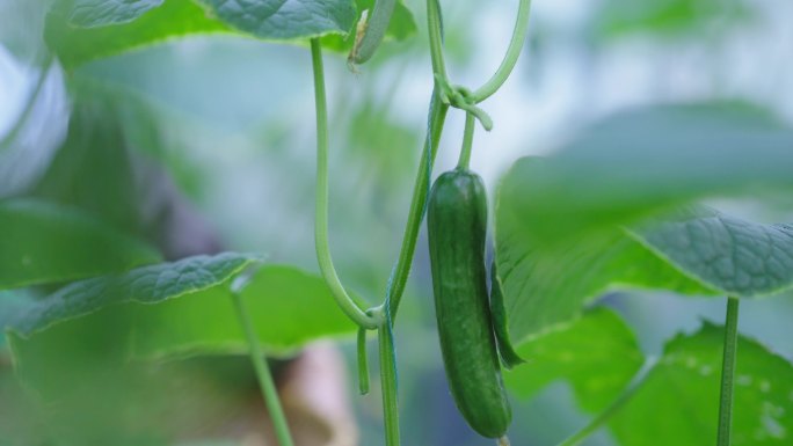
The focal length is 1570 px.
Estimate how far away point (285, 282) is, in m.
1.015
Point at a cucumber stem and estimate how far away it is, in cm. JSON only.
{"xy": [466, 141], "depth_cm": 72.8}
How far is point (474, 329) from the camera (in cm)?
72.2
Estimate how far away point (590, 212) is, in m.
0.509
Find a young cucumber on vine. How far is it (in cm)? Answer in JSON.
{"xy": [466, 295], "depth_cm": 72.5}
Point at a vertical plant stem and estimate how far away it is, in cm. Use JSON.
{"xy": [322, 200], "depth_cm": 75.4}
